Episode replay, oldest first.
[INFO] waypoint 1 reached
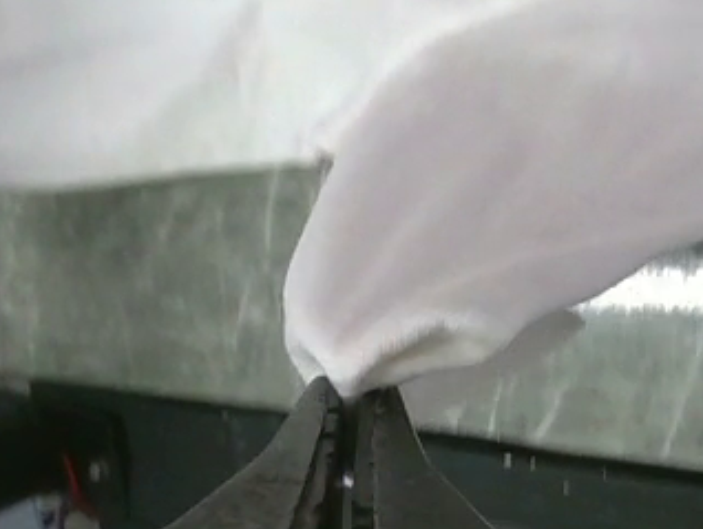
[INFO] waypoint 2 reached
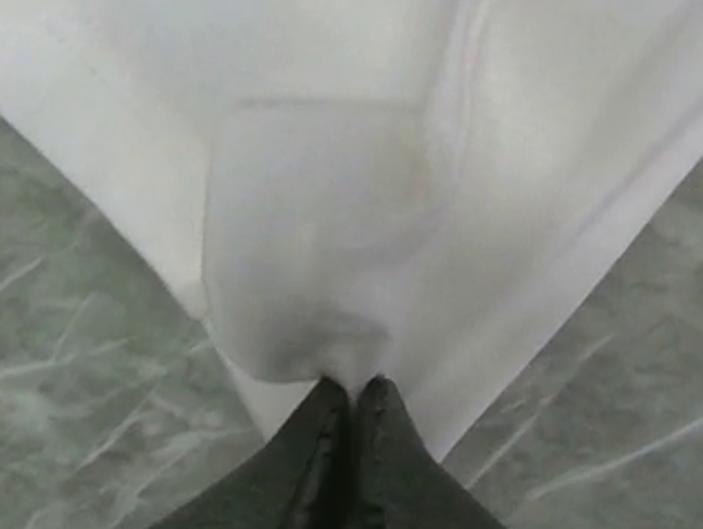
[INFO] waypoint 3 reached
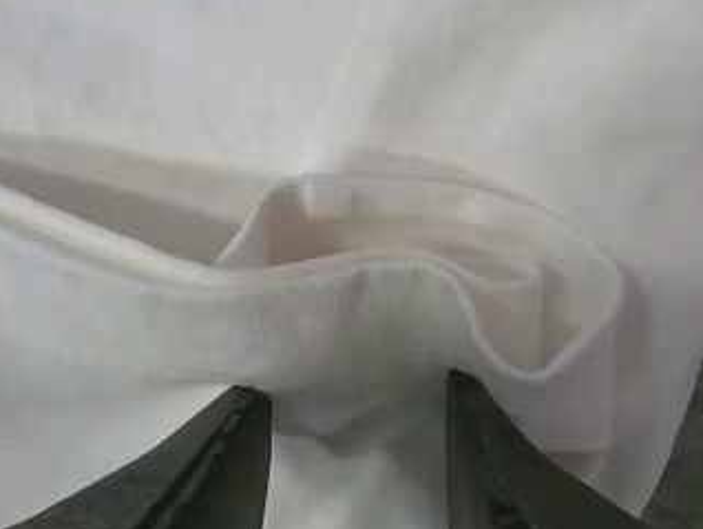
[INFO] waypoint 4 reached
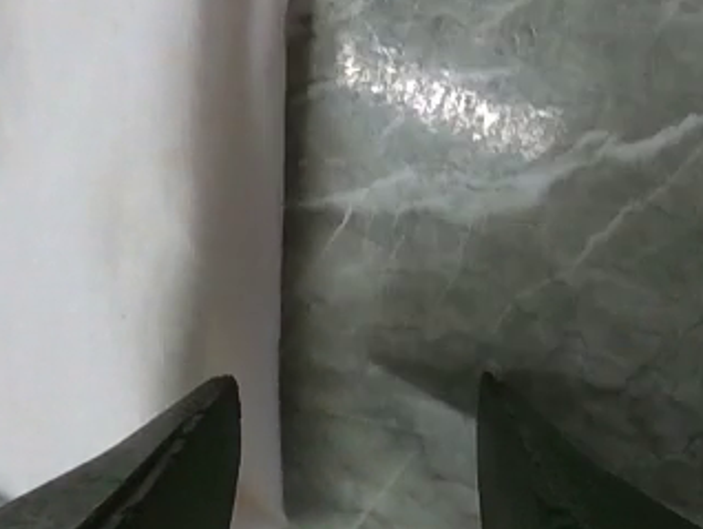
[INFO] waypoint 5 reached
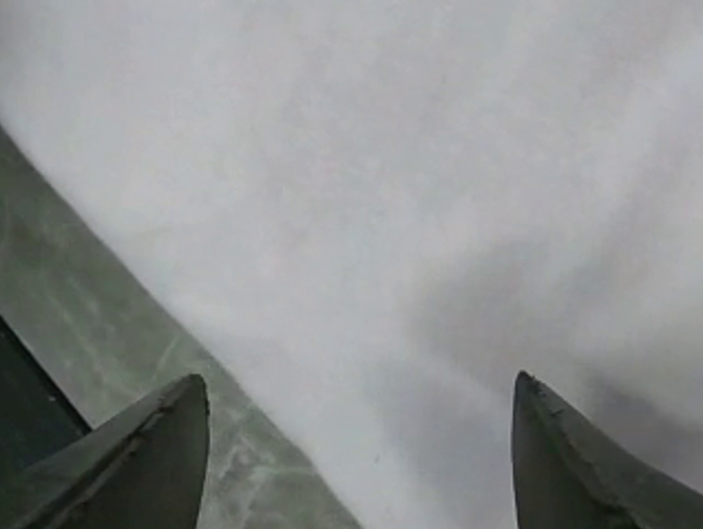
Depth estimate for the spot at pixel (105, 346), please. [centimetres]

32.9 cm

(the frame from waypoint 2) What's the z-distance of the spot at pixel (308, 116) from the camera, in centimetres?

17.8 cm

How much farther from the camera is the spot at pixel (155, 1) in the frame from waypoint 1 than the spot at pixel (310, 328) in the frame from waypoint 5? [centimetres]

24.2 cm

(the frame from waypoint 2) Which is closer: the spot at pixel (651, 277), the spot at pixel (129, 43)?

the spot at pixel (129, 43)

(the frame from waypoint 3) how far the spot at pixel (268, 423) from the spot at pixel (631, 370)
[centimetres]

5.9 cm

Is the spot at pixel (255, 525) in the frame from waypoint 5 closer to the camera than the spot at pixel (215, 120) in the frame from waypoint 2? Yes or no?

no

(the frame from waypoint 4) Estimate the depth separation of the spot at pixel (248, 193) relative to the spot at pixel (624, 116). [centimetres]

3.2 cm

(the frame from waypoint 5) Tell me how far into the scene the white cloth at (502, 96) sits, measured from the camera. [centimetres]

15.9 cm

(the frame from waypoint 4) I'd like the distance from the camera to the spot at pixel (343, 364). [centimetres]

16.6 cm

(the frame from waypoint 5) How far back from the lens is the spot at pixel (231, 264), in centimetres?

20.6 cm

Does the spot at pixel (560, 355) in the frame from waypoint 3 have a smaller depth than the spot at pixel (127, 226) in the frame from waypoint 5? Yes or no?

yes

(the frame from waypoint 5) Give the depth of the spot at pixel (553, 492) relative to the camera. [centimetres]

10.6 cm

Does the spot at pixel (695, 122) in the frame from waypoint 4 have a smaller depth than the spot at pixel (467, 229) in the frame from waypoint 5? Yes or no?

yes

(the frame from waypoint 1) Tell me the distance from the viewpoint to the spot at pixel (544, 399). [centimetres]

33.0 cm

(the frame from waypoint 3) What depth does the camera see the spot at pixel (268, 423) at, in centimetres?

14.4 cm

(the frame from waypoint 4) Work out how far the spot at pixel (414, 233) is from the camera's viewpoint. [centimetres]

14.6 cm

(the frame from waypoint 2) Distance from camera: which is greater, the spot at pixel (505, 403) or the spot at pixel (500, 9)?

the spot at pixel (505, 403)

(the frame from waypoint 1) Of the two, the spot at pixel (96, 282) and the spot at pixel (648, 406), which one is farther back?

the spot at pixel (96, 282)

